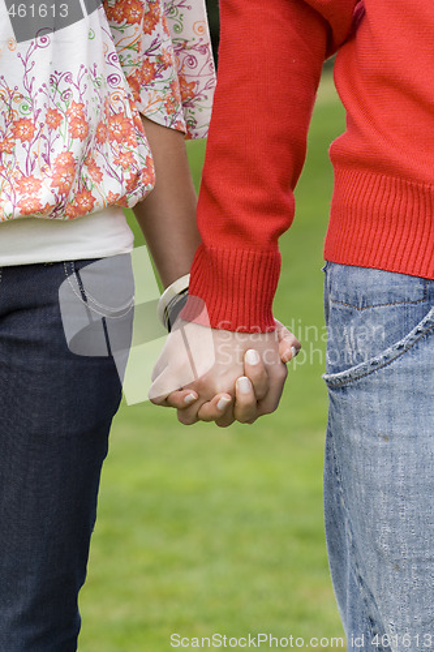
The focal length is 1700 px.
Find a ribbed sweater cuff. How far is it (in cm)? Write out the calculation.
Pixel: (233, 288)
Opposite edges: (189, 292), (276, 286)
Apparent span = sqrt((276 - 189)^2 + (292 - 286)^2) = 87 px
Real span ≈ 8.0 cm
Depth = focal length * real span / apparent span = 1700 * 8.0 / 87 = 156.3 cm
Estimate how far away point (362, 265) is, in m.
1.45
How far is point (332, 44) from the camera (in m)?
1.54
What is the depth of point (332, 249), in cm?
148.5
